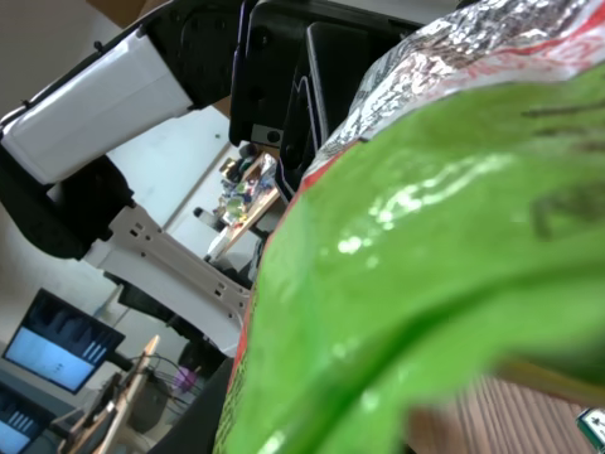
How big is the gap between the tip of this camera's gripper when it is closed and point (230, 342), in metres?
0.347

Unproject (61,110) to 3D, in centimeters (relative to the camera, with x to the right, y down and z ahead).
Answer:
(-17.4, -8.4, 28.4)

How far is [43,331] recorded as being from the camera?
4.958 feet

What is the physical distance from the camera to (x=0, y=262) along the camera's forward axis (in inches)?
111.86

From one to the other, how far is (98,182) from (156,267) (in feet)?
0.320

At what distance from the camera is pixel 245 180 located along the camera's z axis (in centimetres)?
233.6

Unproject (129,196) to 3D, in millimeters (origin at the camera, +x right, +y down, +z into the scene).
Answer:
(-172, -31, 397)

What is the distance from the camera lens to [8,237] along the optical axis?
2.758 m

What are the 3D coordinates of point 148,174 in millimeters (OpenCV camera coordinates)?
(-1039, -352, 2701)

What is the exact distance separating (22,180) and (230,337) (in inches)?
9.38

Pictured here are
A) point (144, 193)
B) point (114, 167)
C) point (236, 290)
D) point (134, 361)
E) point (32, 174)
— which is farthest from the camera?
point (144, 193)

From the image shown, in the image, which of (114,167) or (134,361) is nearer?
(114,167)

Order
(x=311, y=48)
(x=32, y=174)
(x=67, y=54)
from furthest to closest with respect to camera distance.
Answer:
1. (x=67, y=54)
2. (x=32, y=174)
3. (x=311, y=48)

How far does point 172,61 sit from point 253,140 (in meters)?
0.099

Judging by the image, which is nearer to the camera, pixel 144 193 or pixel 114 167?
pixel 114 167

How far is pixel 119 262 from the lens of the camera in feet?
1.249

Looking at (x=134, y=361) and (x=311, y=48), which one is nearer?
(x=311, y=48)

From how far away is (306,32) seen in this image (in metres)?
0.127

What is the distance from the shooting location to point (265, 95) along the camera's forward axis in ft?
0.541

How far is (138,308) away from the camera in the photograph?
261.6cm

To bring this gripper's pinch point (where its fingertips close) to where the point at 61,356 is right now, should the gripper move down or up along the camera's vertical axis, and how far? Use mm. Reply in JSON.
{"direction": "down", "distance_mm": 481}

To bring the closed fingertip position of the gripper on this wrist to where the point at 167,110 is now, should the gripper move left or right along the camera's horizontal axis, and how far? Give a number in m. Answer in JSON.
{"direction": "left", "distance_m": 0.083}

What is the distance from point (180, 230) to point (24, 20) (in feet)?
4.998

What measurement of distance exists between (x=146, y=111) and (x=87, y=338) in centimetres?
151.2

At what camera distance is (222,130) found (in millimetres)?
2598

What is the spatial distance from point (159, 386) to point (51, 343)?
0.457 metres

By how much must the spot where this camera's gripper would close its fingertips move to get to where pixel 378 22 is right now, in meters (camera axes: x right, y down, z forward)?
(0.031, -0.106, 0.048)
